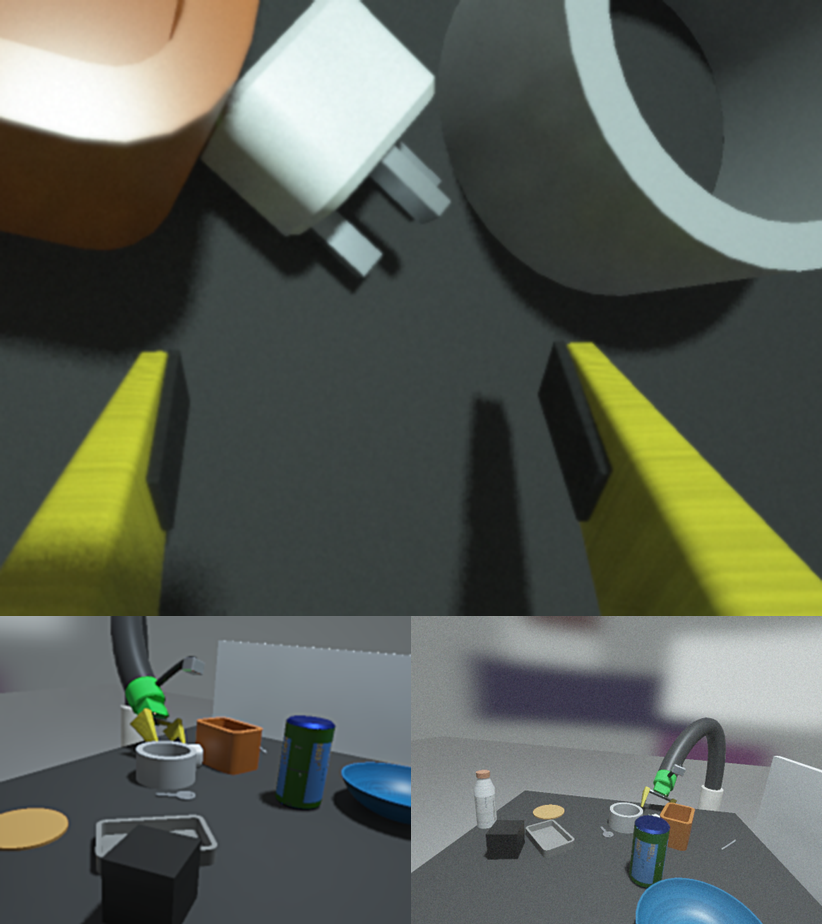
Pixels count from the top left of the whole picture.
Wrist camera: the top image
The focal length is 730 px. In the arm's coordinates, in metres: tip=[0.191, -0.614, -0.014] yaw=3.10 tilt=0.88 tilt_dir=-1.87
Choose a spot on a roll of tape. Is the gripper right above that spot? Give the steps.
Roll of tape: pixel (606, 176)
Where the gripper would land, going straight down: (330, 371)
Gap right in the image ≈ 0.040 m
Gap up in the image ≈ 0.035 m
Image right, in the arm's axes = (cos(yaw), sin(yaw)) = (cos(3.10), sin(3.10)) = (-0.999, 0.042)
Image up, in the arm's axes = (-sin(yaw), cos(yaw)) = (-0.042, -0.999)
Move = gap right × image right + gap up × image up = 0.040 × (-0.999, 0.042) + 0.035 × (-0.042, -0.999) = (-0.041, -0.033) m
Target = tip + move = (0.191, -0.614) + (-0.041, -0.033) = (0.150, -0.647) m
Distance to move = √((-0.041)² + (-0.033)²) = 0.053 m
Lined up (within 0.02 m)? 0.053 ≥ 0.02, so no
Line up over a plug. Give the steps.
Plug: pixel (325, 128)
Where the gripper would land, going straight down: (330, 371)
Gap right in the image ≈ -0.011 m
Gap up in the image ≈ 0.043 m
Image right, in the arm's axes = (cos(yaw), sin(yaw)) = (cos(3.10), sin(3.10)) = (-0.999, 0.042)
Image up, in the arm's axes = (-sin(yaw), cos(yaw)) = (-0.042, -0.999)
Move = gap right × image right + gap up × image up = -0.011 × (-0.999, 0.042) + 0.043 × (-0.042, -0.999) = (0.009, -0.043) m
Target = tip + move = (0.191, -0.614) + (0.009, -0.043) = (0.200, -0.657) m
Distance to move = √(0.009² + (-0.043)²) = 0.044 m
Lined up before the move (within 0.02 m)? 0.044 ≥ 0.02, so no
